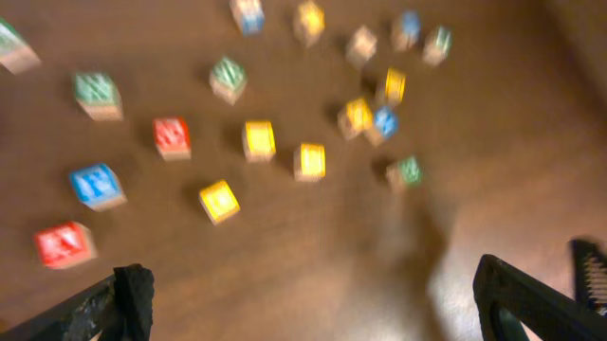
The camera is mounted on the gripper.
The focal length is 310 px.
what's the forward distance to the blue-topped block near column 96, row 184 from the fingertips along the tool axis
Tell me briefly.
18.6 cm ahead.

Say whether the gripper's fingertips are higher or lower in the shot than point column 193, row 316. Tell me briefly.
In the shot, the gripper's fingertips appear higher than point column 193, row 316.

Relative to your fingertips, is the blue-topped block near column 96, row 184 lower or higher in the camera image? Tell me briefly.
The blue-topped block near column 96, row 184 is higher in the camera image.

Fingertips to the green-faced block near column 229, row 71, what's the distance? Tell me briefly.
Close to 33.1 cm.

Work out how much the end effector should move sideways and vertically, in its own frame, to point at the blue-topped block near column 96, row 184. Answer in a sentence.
Move the gripper 19.9 cm to the left and 6.8 cm down.

